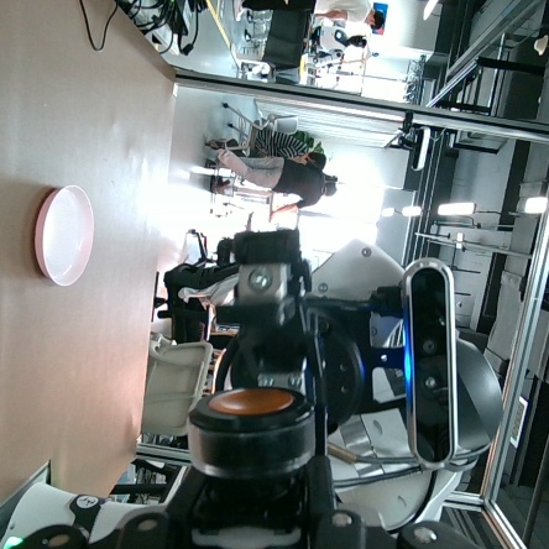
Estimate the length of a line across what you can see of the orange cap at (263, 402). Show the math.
True span ≈ 2.5 cm
Opposite edges: (210, 402), (293, 402)
Span in the image = 293 - 210 = 83 px
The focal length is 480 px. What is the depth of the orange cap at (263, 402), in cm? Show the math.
Distance = focal length × true span / span in the image = 480 × 2.5 / 83 = 14.5 cm
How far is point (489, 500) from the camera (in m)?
1.397
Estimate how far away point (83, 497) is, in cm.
96.8
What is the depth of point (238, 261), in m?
0.204
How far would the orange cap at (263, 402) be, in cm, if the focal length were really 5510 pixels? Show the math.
Distance = focal length × true span / span in the image = 5510 × 2.5 / 83 = 166.0 cm
